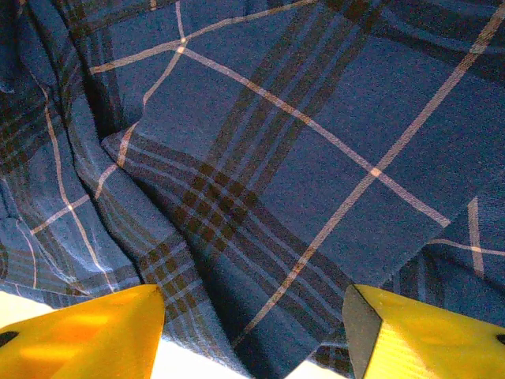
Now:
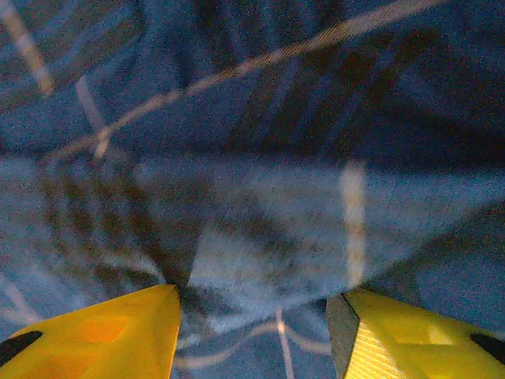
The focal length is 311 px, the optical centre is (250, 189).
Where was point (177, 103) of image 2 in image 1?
[240, 22]
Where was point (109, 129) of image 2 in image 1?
[188, 38]
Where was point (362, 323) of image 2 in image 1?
on the gripper
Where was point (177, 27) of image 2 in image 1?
out of view
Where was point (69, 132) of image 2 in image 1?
[161, 37]
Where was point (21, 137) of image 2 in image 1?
[125, 39]
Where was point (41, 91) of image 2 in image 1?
[148, 8]
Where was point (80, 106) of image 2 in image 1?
[173, 19]
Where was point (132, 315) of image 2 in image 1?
on the gripper
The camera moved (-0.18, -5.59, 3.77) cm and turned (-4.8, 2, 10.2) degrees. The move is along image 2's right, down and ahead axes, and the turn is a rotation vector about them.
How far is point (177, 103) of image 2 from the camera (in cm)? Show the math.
In image 1: (240, 22)
Lens distortion: small
With the camera's turn undone = (240, 22) rotated by (4.8, -2, -10.2) degrees = (195, -8)
Shift in y = -8 - 103 = -111 px
Pixels from centre = -8 - 189 = -197 px
Depth = (focal length * move down - pixels from centre * move ahead) / shift = (311 * (-5.59) - (-197) * 3.77) / (-111) = (-1738.49 - (-742.69)) / (-111) = -995.8 / (-111) = 9.0 cm
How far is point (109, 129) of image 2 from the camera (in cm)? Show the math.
In image 1: (188, 38)
Lens distortion: small
With the camera's turn undone = (188, 38) rotated by (4.8, -2, -10.2) degrees = (144, 18)
Shift in y = 18 - 129 = -111 px
Pixels from centre = 18 - 189 = -171 px
Depth = (focal length * move down - pixels from centre * move ahead) / shift = (311 * (-5.59) - (-171) * 3.77) / (-111) = (-1738.49 - (-644.67)) / (-111) = -1093.82 / (-111) = 9.9 cm
